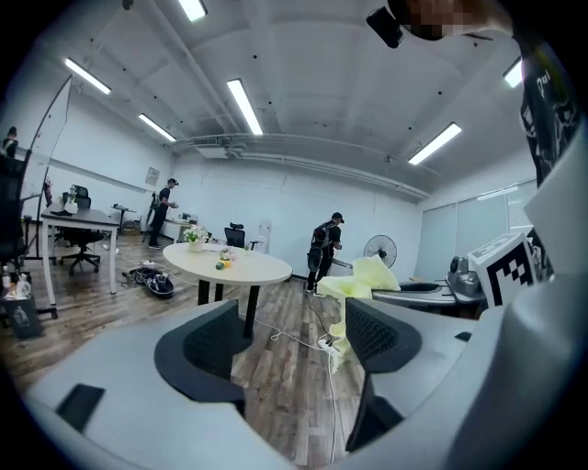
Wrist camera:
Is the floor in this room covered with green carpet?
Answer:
No, the floor has a wood-plank look.
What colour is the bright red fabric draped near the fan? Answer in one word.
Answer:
Yellow
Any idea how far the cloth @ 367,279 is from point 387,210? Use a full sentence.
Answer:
The vector from the cloth @ 367,279 to point 387,210 has a length of 13.9 ft.
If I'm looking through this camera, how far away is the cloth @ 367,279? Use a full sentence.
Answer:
The cloth @ 367,279 lies at roughly 0.5 ft from the camera.
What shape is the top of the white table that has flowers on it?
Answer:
The tabletop is round.
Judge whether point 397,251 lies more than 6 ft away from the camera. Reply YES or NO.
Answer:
YES
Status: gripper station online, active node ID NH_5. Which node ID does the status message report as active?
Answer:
The active node ID is NH_5.
